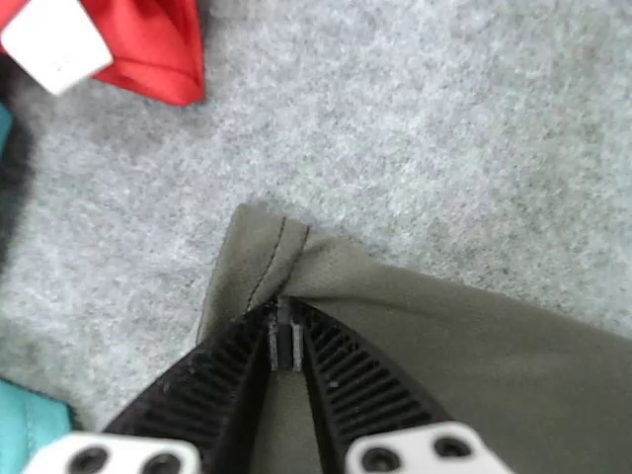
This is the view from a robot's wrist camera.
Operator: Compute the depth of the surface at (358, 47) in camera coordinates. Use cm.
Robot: Approximately 11.5 cm
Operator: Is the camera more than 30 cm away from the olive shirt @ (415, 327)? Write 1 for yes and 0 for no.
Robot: 0
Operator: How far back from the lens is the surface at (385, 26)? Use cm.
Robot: Approximately 11.4 cm
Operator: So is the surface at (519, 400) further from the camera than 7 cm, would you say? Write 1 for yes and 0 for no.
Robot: 1
